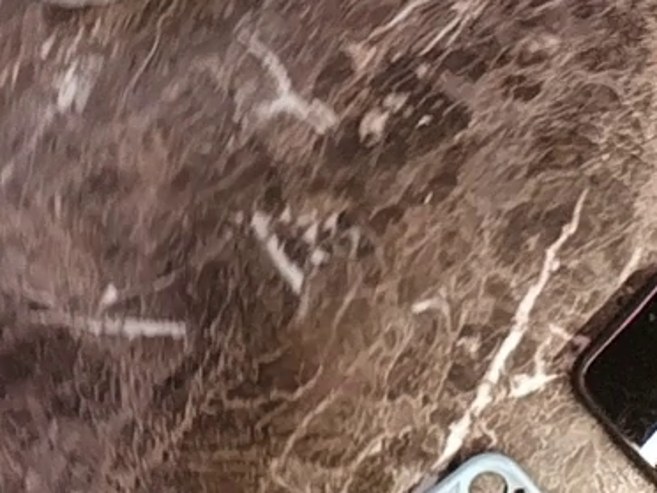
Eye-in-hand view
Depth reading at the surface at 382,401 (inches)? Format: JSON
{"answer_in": 9.7}

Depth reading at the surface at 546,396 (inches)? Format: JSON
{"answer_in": 9.3}

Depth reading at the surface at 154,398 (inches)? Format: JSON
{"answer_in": 10.2}

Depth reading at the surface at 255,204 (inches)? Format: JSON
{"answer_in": 10.5}

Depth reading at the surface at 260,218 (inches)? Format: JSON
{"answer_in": 10.5}

